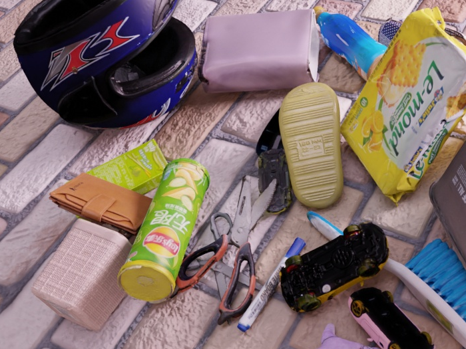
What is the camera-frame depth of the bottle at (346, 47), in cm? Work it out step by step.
Opposite edges: (313, 9), (379, 61)
Physical span across the line of sight ≈ 14.7 cm
Span in the image = √((379 - 313)² + (61 - 9)²) = 84 px
Focal length ≈ 610 px
Depth = focal length × physical span / span in the image = 610 × 14.7 / 84 = 106.8 cm
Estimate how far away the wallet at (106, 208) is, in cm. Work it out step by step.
Opposite edges: (53, 190), (141, 224)
Physical span across the line of sight ≈ 13.5 cm
Span in the image = √((141 - 53)² + (224 - 190)²) = 94 px
Depth = focal length × physical span / span in the image = 610 × 13.5 / 94 = 87.6 cm
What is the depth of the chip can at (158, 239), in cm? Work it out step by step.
Opposite edges: (199, 162), (139, 299)
Physical span across the line of sight ≈ 20.6 cm
Span in the image = √((199 - 139)² + (299 - 162)²) = 150 px
Depth = focal length × physical span / span in the image = 610 × 20.6 / 150 = 83.8 cm
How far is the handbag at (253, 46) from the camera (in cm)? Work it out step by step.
Opposite edges: (201, 53), (320, 45)
Physical span across the line of sight ≈ 20.7 cm
Span in the image = √((320 - 201)² + (53 - 45)²) = 119 px
Depth = focal length × physical span / span in the image = 610 × 20.7 / 119 = 106.1 cm
